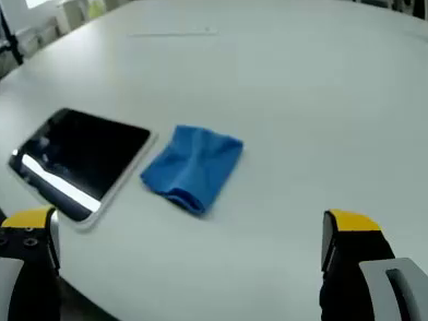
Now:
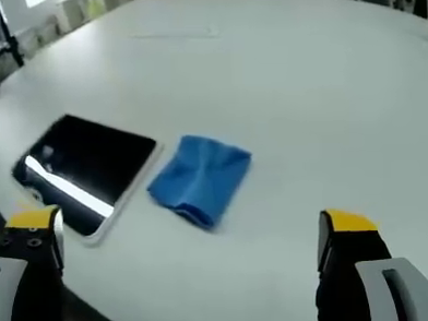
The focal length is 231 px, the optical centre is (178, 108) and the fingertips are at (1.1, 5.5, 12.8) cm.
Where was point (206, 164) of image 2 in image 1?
[198, 152]
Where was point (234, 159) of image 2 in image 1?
[227, 147]
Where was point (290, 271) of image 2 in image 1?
[285, 262]
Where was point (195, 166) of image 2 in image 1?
[188, 154]
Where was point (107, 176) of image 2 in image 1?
[101, 165]
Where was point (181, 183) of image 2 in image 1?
[174, 170]
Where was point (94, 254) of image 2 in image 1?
[86, 241]
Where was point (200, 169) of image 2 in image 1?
[192, 157]
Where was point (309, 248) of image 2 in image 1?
[303, 238]
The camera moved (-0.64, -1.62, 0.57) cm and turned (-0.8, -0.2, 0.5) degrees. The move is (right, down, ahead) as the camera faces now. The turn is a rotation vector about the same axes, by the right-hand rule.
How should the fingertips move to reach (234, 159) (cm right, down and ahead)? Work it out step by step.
In image 1: (227, 147)
Lens distortion: small
With the camera's turn undone = (227, 147) rotated by (0.8, 0.2, -0.5) degrees = (228, 143)
Disparity in y = 143 - 159 = -16 px
Pixels from centre = 143 - 108 = 35 px
Depth = (focal length * move down - pixels from centre * move ahead) / disparity = (231 * (-1.62) - 35 * 0.57) / (-16) = (-374.22 - 19.95) / (-16) = -394.17 / (-16) = 24.6 cm
Right of the camera: about 6.1 cm
Down from the camera: about 5.7 cm
Offset = (right, down, depth) - fingertips = (6.1, 5.7, 24.6) - (1.1, 5.5, 12.8) = (5.0, 0.2, 11.8) cm
Between the fingers? no
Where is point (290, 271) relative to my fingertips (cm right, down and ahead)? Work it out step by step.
In image 1: (285, 262)
Lens distortion: too large to triangulate
Depth by eye: about 14.4 cm
Right of the camera: about 9.6 cm
Down from the camera: about 14.0 cm
Offset = (right, down, depth) - fingertips = (9.6, 14.0, 14.4) - (1.1, 5.5, 12.8) = (8.5, 8.5, 1.6) cm
Between the fingers? no
